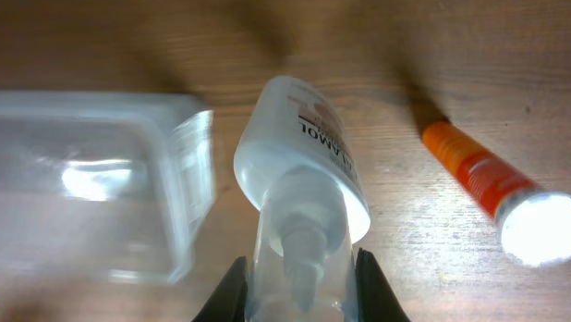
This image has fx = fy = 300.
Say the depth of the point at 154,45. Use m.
approximately 0.254 m
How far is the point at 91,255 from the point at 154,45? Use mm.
approximately 270 mm
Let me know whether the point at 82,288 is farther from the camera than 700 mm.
no
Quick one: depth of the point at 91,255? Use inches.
approximately 14.2 in
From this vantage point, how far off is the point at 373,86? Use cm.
approximately 24.7 cm
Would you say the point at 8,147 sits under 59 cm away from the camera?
yes
